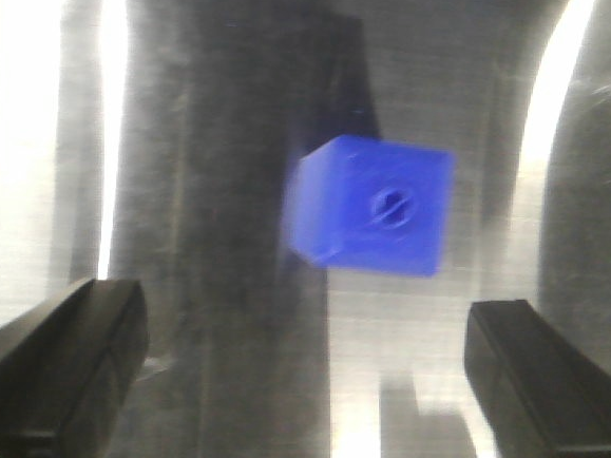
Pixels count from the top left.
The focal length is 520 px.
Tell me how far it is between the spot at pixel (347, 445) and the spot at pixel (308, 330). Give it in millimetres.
57 mm
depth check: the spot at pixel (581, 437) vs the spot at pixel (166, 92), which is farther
the spot at pixel (166, 92)
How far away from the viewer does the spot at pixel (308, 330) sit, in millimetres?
245 mm
